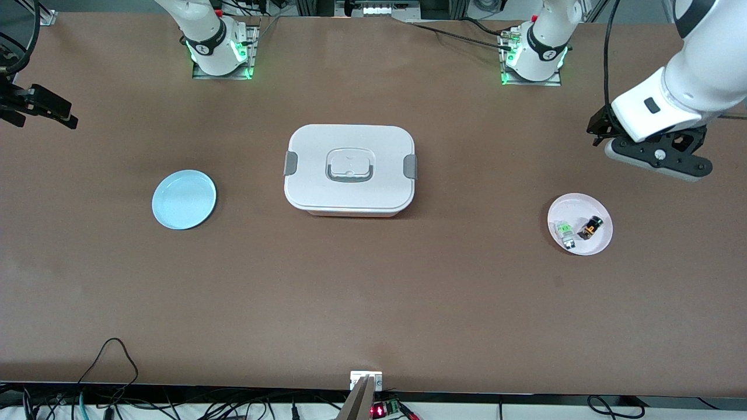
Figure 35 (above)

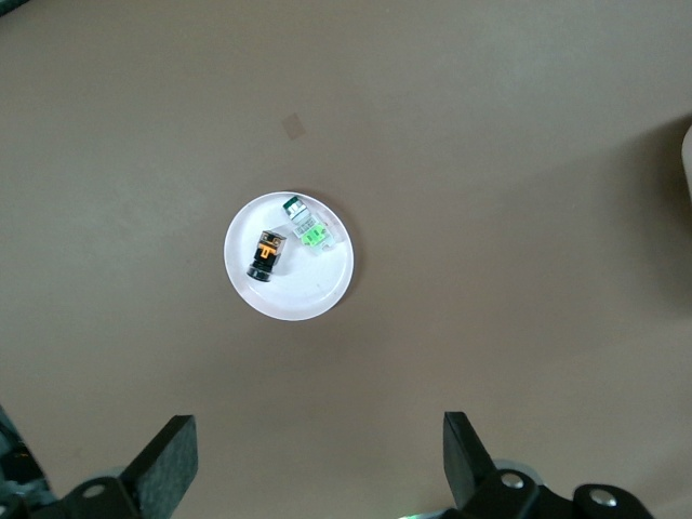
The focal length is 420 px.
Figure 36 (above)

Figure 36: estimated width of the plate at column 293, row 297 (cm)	18.6
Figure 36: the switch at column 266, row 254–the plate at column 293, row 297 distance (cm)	8.5
